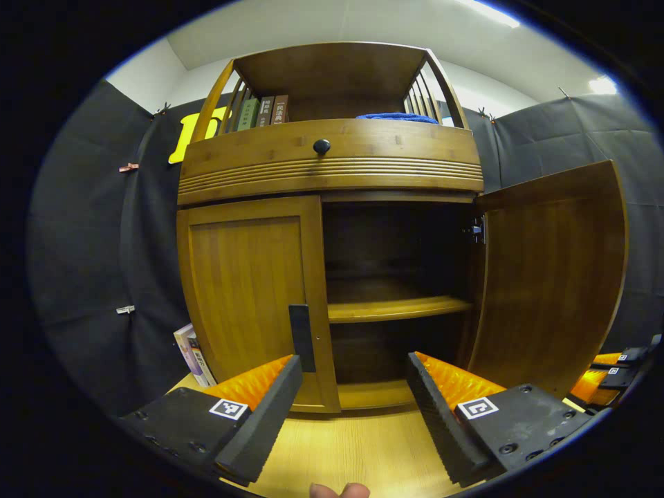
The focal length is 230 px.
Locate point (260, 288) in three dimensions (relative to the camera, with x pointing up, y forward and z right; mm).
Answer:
(-76, 366, -126)

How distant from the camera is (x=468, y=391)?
0.075 metres

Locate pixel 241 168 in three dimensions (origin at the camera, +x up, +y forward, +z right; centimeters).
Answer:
(16.0, 34.4, -16.3)

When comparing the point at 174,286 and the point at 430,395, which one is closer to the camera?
the point at 430,395

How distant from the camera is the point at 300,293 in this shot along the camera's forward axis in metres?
0.363

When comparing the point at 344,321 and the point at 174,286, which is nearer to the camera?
the point at 344,321

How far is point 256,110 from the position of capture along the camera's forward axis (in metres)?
0.560

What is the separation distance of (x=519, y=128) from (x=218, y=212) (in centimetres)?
144.3

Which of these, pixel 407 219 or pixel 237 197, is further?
pixel 407 219

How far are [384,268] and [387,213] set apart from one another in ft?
0.677

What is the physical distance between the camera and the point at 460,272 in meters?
0.397

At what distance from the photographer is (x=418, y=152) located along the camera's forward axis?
12.82 inches

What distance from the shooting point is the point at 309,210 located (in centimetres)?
35.2

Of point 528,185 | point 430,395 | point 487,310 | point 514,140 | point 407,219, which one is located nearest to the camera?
point 430,395

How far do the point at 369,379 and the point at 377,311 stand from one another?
31.6 centimetres

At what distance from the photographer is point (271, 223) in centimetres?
35.7

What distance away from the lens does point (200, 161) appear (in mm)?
345

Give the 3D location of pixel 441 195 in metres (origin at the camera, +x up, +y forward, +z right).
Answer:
(0.107, 0.337, 0.186)

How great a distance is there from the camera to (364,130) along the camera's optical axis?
1.085 ft

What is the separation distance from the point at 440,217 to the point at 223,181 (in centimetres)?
48.9

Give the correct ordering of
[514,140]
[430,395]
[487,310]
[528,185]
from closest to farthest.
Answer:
[430,395] < [528,185] < [487,310] < [514,140]

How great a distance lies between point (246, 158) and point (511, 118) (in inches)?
55.37

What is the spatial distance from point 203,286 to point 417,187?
17.08 inches
